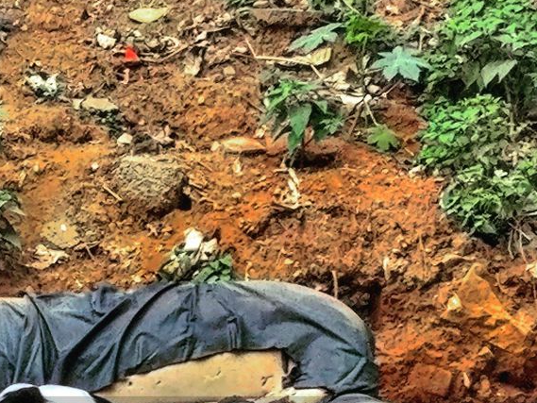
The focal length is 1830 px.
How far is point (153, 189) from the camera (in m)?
8.578
